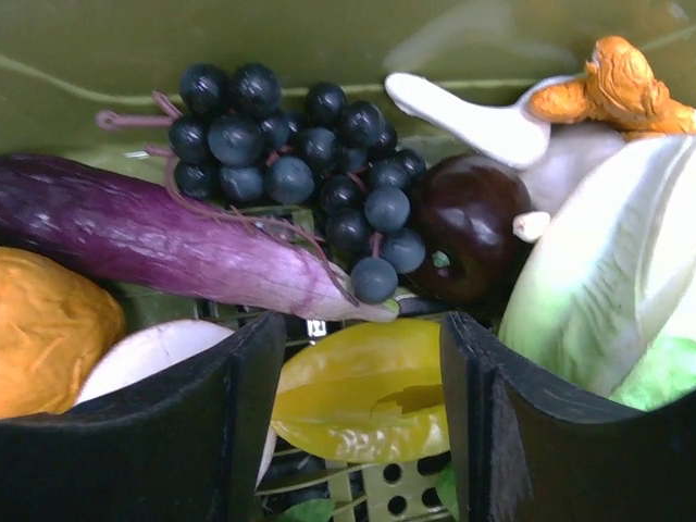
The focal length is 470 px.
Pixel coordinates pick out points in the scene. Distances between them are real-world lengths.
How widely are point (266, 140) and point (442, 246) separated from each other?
0.079m

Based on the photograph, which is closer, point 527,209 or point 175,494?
point 175,494

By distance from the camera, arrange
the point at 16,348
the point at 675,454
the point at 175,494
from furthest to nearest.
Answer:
the point at 16,348, the point at 175,494, the point at 675,454

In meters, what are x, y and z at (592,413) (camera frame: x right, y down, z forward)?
(0.034, 0.021, 0.063)

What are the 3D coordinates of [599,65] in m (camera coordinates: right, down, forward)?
(0.097, -0.075, 0.174)

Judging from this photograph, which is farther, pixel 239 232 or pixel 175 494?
pixel 239 232

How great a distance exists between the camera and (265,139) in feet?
0.591

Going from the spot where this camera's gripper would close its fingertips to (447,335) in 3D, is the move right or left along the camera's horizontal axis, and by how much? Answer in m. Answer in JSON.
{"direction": "right", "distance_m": 0.024}

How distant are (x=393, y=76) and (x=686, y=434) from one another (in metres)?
0.183

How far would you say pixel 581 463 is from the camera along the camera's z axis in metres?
0.050

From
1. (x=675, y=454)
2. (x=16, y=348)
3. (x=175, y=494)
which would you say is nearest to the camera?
(x=675, y=454)

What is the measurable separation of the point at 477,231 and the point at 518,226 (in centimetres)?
1.6

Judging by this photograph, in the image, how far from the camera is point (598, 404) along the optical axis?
0.225 ft

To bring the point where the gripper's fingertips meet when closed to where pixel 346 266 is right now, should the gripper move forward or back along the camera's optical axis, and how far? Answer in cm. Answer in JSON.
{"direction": "forward", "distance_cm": 4.8}

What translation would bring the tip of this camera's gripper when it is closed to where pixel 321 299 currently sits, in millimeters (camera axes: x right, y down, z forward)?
(-15, -3, 43)

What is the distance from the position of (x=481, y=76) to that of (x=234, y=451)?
0.180 meters

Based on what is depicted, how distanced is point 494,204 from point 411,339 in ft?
0.210

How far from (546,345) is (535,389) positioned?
0.260 feet

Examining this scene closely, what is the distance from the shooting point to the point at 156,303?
21.6 centimetres

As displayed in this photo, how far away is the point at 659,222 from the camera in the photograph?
0.131 metres

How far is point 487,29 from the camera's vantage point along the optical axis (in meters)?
0.173

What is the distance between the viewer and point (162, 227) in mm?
184

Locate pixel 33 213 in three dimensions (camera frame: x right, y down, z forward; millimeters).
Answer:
(-111, -17, 176)

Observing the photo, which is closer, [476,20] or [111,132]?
[476,20]

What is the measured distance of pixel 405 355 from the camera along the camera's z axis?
0.190 m

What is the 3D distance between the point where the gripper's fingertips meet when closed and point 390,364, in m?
0.046

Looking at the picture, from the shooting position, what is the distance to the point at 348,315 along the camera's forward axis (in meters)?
0.197
